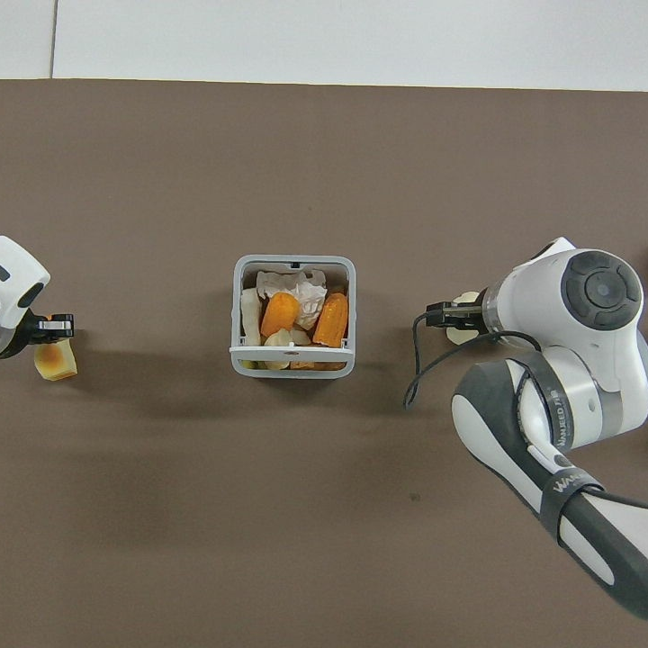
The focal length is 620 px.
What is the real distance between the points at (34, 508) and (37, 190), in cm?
44.9
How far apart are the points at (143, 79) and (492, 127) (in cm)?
53.0
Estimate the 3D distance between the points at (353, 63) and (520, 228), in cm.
35.5
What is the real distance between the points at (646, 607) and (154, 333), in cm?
66.8
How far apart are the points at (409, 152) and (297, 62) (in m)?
0.22
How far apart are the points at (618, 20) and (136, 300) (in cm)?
85.3
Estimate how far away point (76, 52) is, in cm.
93.4
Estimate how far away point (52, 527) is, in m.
0.83
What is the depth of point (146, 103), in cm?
92.7
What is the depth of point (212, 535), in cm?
84.3
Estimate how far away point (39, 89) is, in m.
0.92
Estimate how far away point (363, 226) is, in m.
0.90
